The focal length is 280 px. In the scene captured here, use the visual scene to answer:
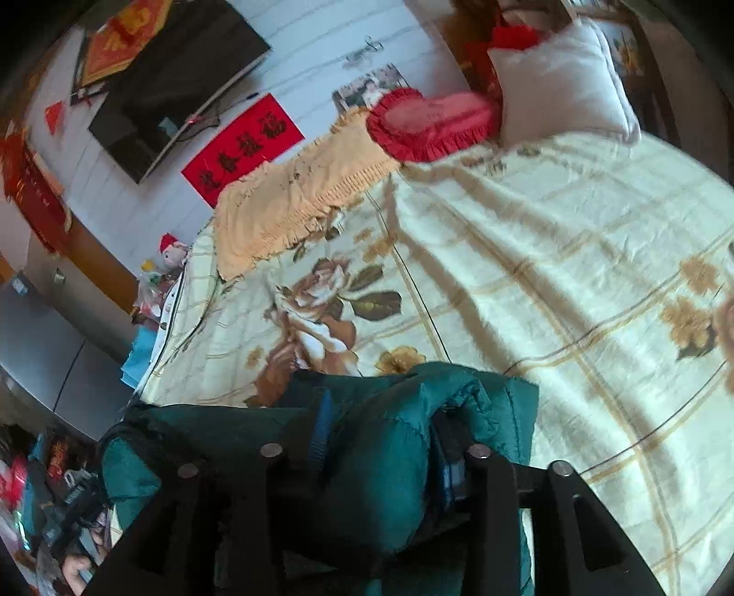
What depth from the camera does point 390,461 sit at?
0.082 m

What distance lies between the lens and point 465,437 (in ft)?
0.286

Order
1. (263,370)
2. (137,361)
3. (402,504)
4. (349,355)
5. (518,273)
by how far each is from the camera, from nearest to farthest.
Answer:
(402,504)
(518,273)
(349,355)
(263,370)
(137,361)

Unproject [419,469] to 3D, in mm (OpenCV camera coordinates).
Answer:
(17, 49, 85)

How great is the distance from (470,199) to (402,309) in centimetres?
20.4

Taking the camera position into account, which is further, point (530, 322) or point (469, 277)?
point (469, 277)

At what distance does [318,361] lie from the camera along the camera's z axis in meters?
0.314

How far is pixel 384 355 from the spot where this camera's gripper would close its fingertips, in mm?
155

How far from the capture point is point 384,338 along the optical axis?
29.8 cm

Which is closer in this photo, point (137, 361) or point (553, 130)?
point (553, 130)

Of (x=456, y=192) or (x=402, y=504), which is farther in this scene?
(x=456, y=192)

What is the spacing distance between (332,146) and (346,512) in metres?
0.941

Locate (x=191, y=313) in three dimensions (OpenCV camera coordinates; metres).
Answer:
(-0.610, -0.030, 0.832)

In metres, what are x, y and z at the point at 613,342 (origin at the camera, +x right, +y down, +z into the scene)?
(0.190, 0.015, 0.159)

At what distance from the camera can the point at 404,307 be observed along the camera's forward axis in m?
0.309

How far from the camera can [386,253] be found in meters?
0.390

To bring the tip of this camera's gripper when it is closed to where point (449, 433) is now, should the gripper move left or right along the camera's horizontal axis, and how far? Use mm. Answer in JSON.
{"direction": "right", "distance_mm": 26}

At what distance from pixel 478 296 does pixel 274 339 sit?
0.294m

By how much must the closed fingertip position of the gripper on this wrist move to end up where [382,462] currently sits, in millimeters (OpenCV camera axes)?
(3, 7, -48)

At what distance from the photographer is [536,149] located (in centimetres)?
37.1

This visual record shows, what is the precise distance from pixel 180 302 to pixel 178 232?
42.9 centimetres

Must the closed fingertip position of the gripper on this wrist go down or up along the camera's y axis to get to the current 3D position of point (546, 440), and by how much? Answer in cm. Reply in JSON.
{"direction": "down", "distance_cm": 4.3}

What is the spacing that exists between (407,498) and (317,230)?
0.770 metres

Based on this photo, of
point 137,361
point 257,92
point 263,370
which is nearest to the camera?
point 263,370

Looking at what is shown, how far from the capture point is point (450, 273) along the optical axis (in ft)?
0.975

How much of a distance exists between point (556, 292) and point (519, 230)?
103 millimetres

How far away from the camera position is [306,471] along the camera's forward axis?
2.80 inches
